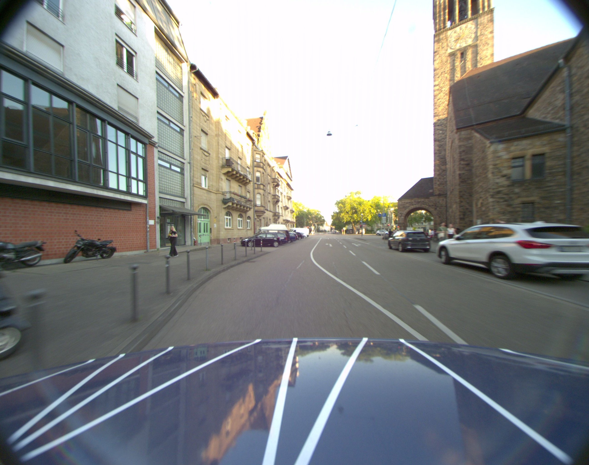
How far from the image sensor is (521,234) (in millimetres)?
5479

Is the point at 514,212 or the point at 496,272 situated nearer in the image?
the point at 496,272

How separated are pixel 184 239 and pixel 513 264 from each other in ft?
62.9

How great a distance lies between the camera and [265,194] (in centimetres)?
3885

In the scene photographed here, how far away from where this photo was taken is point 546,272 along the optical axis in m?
4.94

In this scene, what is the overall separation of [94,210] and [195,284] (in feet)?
26.9

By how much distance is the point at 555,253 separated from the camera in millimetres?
4959

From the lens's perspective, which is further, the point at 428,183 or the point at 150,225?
the point at 428,183

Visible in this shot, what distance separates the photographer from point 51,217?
863 centimetres

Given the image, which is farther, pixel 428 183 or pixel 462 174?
pixel 428 183

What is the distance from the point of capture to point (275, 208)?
152 feet

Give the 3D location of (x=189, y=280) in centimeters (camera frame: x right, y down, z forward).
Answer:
(-361, 153, 701)

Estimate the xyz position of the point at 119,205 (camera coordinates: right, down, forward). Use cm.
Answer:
(-981, -164, 1150)

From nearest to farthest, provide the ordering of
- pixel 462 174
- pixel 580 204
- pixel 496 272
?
pixel 496 272 < pixel 580 204 < pixel 462 174

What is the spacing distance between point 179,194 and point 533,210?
24.1 m

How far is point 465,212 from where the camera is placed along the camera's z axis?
742 inches

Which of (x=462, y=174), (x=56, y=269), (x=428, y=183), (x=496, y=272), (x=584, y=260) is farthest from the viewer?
(x=428, y=183)

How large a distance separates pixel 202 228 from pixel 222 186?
521 centimetres

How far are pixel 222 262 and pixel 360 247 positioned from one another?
539 inches

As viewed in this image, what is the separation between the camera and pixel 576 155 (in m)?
10.8

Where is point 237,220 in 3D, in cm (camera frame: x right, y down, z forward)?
(-719, -174, 2540)

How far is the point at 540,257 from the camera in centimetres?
501

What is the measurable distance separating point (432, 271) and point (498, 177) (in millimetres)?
10358
